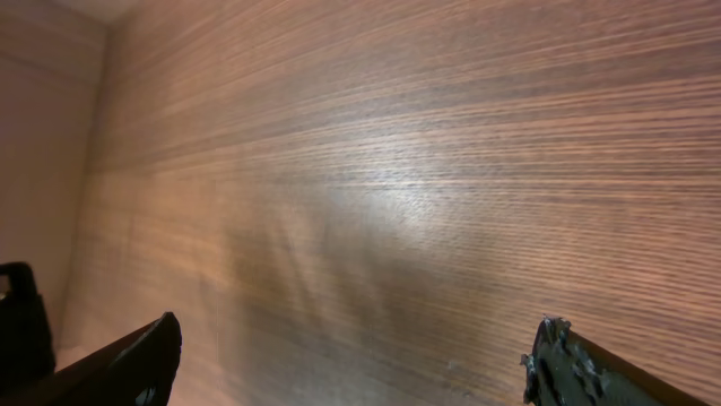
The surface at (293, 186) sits 28.2 centimeters from the camera.
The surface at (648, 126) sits 15.1 centimeters from the camera.
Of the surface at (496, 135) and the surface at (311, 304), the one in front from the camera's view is the surface at (496, 135).
